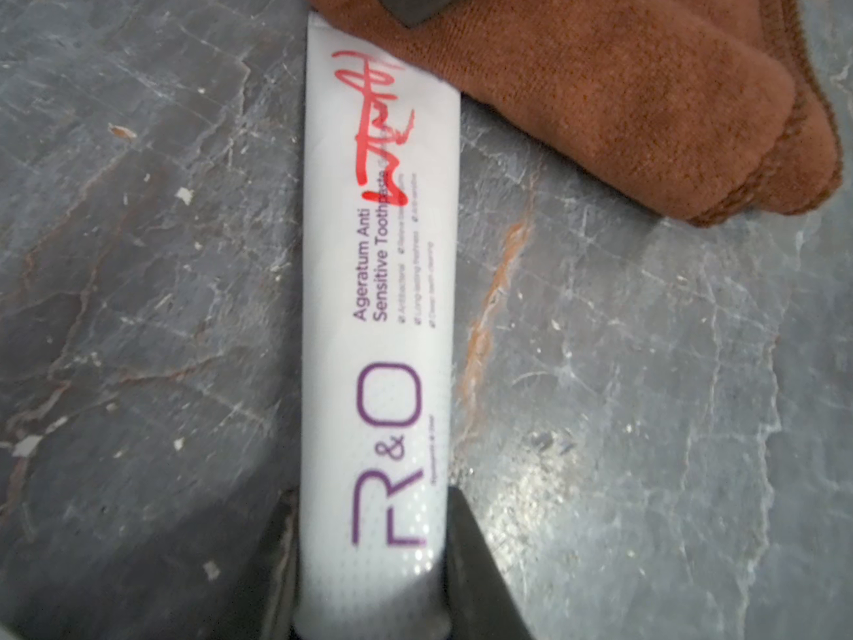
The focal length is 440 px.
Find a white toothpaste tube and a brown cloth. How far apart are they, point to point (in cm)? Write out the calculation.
White toothpaste tube: pixel (383, 111), depth ≈ 11.7 cm
Brown cloth: pixel (631, 40), depth ≈ 11.2 cm
Gap in the image plane ≈ 6.5 cm
Depth gap = 11.7 - 11.2 = 0.5 cm
Total distance = sqrt(gap in the image plane^2 + depth gap^2) = sqrt(6.5^2 + 0.5^2) = 6.5 cm
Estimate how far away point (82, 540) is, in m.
0.090
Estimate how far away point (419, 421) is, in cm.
8.5
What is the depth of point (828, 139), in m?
0.116
